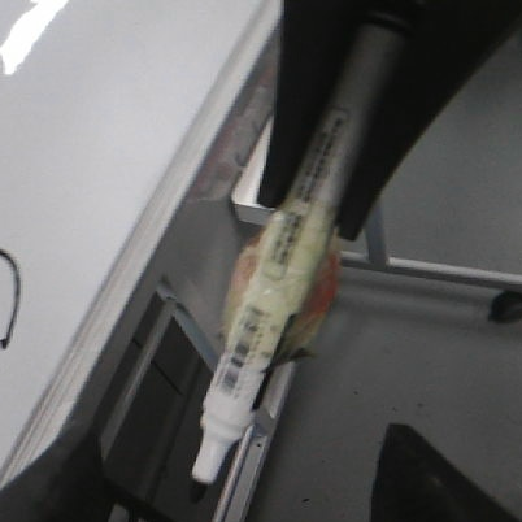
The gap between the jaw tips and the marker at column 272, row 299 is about 5.6 cm.
